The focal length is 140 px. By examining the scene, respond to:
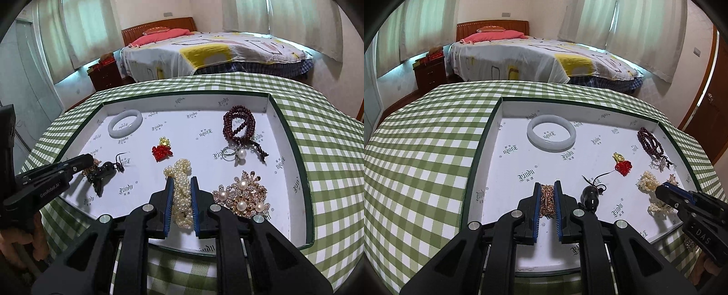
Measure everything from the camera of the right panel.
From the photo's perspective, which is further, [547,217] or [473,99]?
[473,99]

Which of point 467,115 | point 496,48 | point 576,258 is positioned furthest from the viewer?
point 496,48

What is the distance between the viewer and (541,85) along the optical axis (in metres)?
0.339

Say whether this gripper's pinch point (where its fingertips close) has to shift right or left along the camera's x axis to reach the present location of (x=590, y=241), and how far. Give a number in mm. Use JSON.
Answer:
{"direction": "right", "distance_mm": 21}

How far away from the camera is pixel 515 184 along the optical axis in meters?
0.140

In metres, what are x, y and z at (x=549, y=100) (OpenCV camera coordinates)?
(0.003, -0.079, 0.203)

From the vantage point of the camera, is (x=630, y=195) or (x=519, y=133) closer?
(x=630, y=195)

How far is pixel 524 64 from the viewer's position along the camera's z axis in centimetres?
47.6

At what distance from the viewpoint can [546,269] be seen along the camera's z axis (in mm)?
86

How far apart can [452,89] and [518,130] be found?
1.114ft

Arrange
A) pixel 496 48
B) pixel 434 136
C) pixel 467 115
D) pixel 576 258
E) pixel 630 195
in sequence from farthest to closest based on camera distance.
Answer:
pixel 496 48
pixel 467 115
pixel 434 136
pixel 630 195
pixel 576 258

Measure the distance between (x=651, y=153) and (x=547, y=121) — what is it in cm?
19.7

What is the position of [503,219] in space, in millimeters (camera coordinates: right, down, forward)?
(-25, 39, 70)

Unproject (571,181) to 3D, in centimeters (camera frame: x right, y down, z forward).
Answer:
(2.7, 3.3, 15.1)

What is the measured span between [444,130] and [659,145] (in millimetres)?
384

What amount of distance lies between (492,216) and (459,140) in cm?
12.2

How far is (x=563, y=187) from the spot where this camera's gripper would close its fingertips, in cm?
2.3

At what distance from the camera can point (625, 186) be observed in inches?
6.07

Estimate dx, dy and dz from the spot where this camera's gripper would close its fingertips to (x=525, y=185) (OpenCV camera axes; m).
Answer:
(-0.022, 0.000, 0.010)

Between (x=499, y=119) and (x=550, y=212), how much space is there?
0.146m

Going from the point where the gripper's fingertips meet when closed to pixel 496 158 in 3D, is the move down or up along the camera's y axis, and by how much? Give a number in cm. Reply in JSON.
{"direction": "up", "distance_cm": 2.7}

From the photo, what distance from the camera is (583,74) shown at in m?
0.507

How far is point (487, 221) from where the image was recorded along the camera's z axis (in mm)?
107

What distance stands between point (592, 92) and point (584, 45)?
163.7 centimetres

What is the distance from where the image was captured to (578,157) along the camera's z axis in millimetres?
177

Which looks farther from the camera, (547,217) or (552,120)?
(552,120)

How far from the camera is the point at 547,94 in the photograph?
0.297 metres
